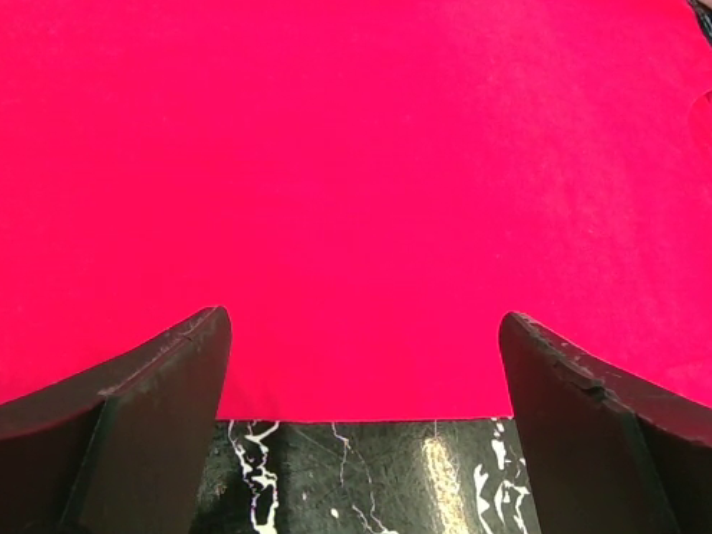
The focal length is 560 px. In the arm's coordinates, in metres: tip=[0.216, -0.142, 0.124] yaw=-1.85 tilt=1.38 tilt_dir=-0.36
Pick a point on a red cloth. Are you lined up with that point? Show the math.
Red cloth: pixel (365, 129)
Going straight down, the gripper lands at: (261, 418)
Error right in the picture ≈ 0.042 m
Error up in the picture ≈ 0.173 m
Picture right, in the arm's axes = (cos(yaw), sin(yaw)) = (cos(-1.85), sin(-1.85)) = (-0.276, -0.961)
Picture up, in the arm's axes = (-sin(yaw), cos(yaw)) = (0.961, -0.276)
Move = error right × picture right + error up × picture up = 0.042 × (-0.276, -0.961) + 0.173 × (0.961, -0.276) = (0.155, -0.088) m
Target = tip + move = (0.216, -0.142) + (0.155, -0.088) = (0.371, -0.230) m
Distance to move = √(0.155² + (-0.088)²) = 0.178 m
Lined up (within 0.02 m)? 0.178 ≥ 0.02, so no
